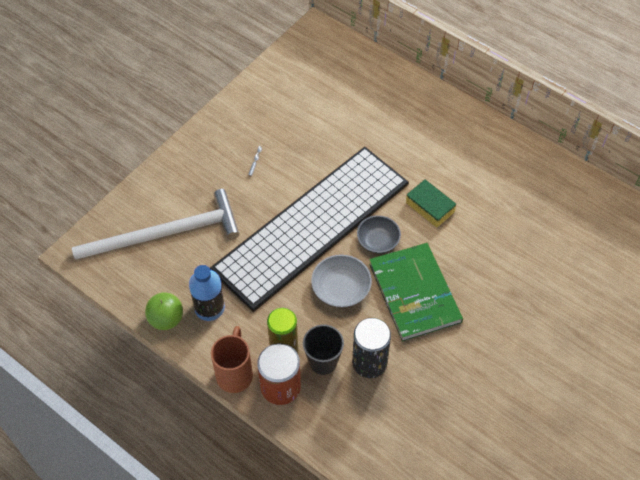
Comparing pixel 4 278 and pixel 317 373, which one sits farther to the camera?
pixel 4 278

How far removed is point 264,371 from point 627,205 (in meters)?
0.848

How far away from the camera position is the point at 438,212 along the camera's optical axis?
77.42 inches

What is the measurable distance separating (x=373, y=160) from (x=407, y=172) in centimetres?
7.6

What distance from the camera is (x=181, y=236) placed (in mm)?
1975

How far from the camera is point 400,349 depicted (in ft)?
6.035

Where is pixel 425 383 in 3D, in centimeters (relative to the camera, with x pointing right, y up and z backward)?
(19.4, -26.4, -180.2)

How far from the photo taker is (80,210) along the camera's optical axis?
115.56 inches

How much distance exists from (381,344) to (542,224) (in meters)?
0.491

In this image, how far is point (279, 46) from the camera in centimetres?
225.0

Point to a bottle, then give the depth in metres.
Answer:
[206,293], 1.791 metres

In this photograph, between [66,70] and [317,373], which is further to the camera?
[66,70]

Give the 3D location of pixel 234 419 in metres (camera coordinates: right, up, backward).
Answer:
(-0.225, -0.473, -2.579)

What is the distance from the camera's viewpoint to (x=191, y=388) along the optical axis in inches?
103.42

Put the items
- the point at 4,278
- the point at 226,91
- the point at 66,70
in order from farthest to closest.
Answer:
the point at 66,70
the point at 4,278
the point at 226,91

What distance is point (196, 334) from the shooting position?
1858 mm

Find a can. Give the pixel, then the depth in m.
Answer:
(371, 347), 1.707 m

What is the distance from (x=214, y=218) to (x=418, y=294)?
438 millimetres

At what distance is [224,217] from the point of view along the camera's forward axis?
1970 mm
